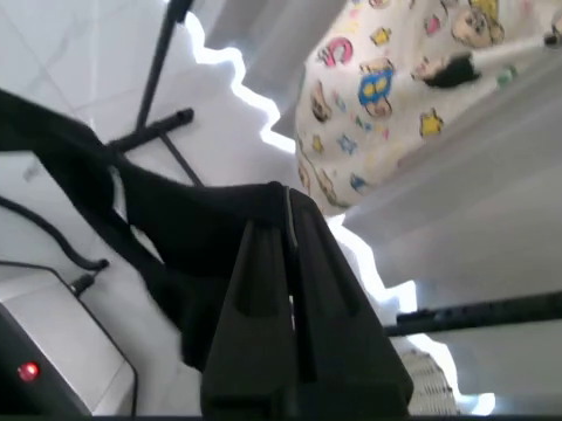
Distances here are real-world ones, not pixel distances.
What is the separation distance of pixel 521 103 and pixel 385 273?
24.99 inches

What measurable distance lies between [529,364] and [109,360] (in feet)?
3.854

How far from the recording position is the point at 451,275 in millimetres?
1198

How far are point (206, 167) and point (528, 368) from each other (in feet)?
3.697

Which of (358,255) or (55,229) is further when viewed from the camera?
(358,255)

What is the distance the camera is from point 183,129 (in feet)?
3.605

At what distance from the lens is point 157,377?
0.861 metres

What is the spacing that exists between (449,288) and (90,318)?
3.440 ft

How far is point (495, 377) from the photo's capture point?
49.24 inches

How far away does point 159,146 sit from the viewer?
1.050m

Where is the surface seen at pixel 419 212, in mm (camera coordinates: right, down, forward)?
(414, 6, 1166)

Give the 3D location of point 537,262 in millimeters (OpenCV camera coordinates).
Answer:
(652, 133, 1002)

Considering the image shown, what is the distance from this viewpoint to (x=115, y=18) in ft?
3.579

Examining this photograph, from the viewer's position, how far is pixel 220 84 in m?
1.200

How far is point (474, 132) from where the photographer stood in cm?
95.1

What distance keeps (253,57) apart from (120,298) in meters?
0.872

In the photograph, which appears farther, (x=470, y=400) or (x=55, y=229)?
(x=470, y=400)

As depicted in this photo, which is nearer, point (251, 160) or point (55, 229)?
point (55, 229)

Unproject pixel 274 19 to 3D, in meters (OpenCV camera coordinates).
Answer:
(-0.021, -0.589, 1.148)

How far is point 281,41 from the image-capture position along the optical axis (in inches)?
45.82

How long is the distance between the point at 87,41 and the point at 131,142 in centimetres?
34.5
